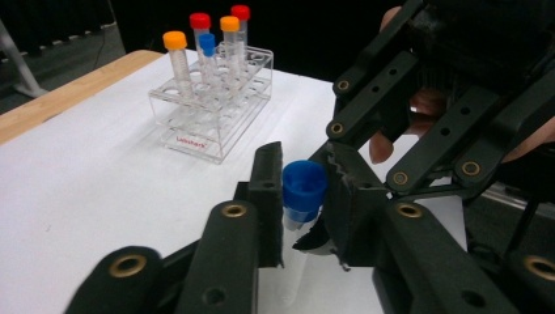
Q1. Can you tell how far the blue screw cap near (x=304, y=187) is from the camera?
A1. 0.10 m

Q2. Guess how far the desk near (x=84, y=190) is from the lens.
A2. 0.28 m

Q3. Report the point-to-point distance between the point at (x=533, y=128) and the blue screw cap near (x=304, y=187).
A3. 0.08 m

Q4. Which of these is closer to the viewer: the point at (x=225, y=289) or the point at (x=533, y=128)?
A4. the point at (x=225, y=289)

Q5. Need to know the nearer one: the point at (x=39, y=247) or the point at (x=314, y=232).
A5. the point at (x=314, y=232)

Q6. Would the point at (x=77, y=71) be more than 1 m from the camera in this shot? Reply YES or NO.
A6. YES

Q7. Looking at this photo, what's the depth of the point at (x=71, y=217)?
A7. 0.26 m

Q8. how far away is the point at (x=94, y=29) from the camera in this shot
A8. 2.14 m

